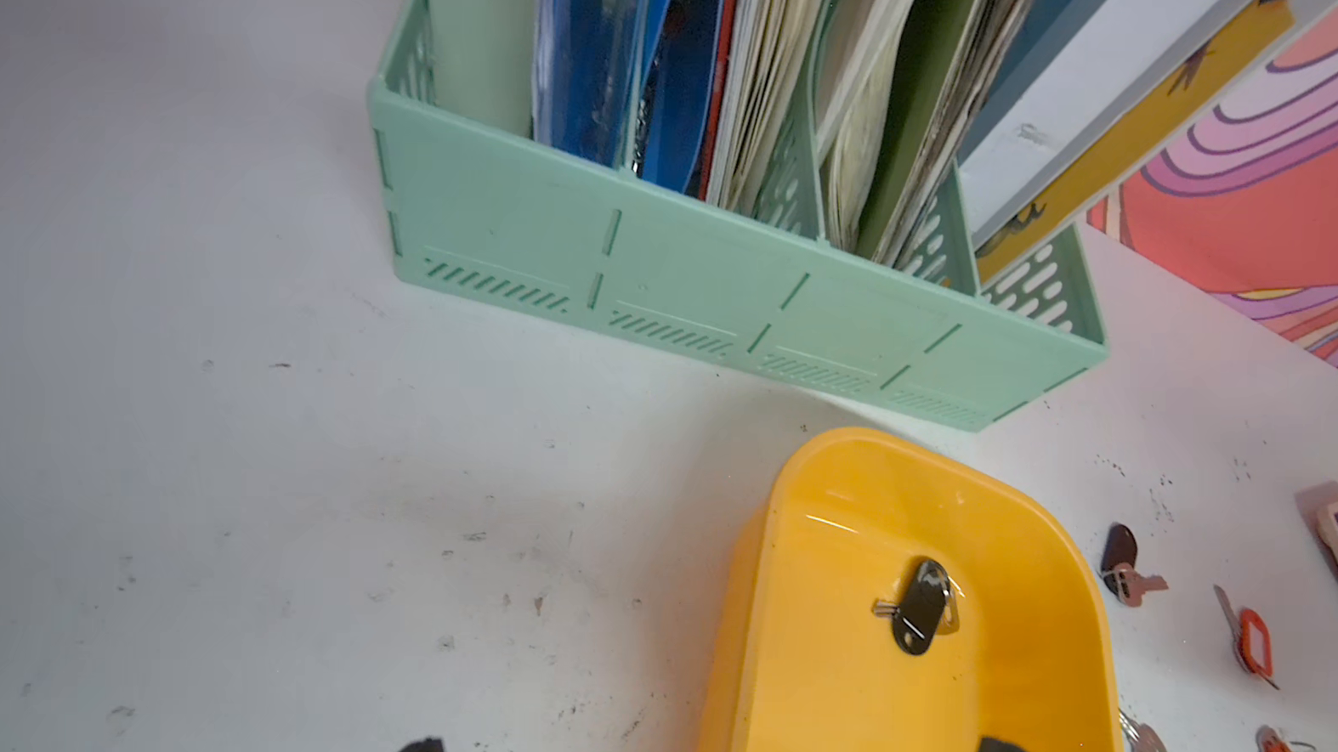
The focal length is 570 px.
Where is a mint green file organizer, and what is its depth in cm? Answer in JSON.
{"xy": [530, 230], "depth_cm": 22.1}
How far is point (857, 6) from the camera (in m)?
0.217
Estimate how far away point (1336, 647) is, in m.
0.417
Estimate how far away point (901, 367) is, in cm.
29.3
